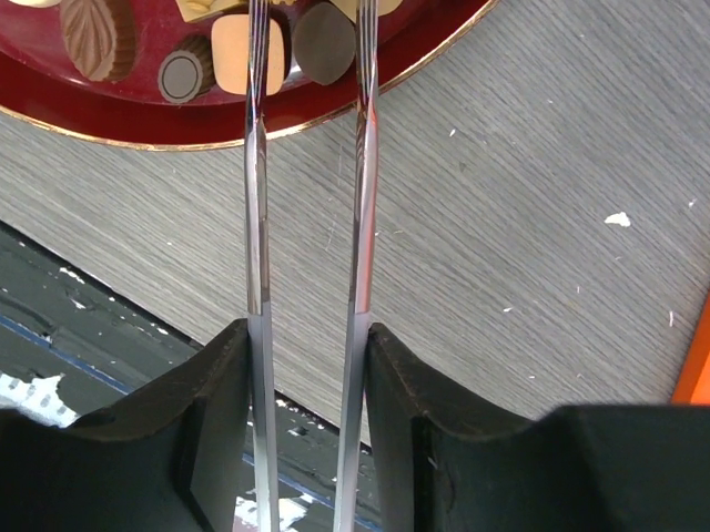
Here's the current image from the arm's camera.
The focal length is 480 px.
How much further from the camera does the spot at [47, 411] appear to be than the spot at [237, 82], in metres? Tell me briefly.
0.126 meters.
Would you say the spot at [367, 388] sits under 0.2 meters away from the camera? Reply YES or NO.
YES
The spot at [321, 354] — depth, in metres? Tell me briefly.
I'd estimate 0.266 meters.
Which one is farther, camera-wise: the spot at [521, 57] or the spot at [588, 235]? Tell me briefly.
It would be the spot at [588, 235].
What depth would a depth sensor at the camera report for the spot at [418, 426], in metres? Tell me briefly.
About 0.071 meters.
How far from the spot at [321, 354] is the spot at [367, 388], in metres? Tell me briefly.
My estimate is 0.142 meters.
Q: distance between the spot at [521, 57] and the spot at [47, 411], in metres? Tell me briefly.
approx 0.342 meters
